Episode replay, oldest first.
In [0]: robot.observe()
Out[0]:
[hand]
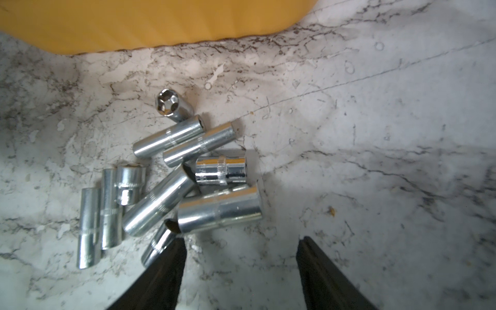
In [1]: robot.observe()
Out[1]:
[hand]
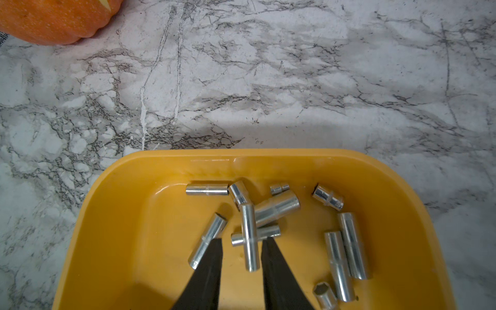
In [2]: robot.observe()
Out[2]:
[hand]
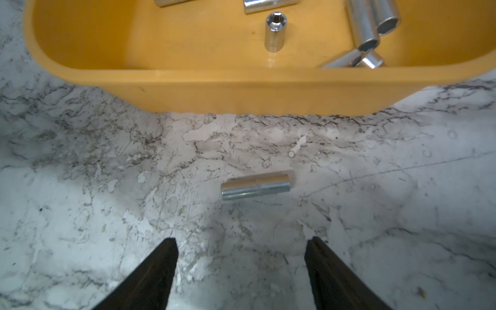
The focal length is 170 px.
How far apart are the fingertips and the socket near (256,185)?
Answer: approximately 0.040m
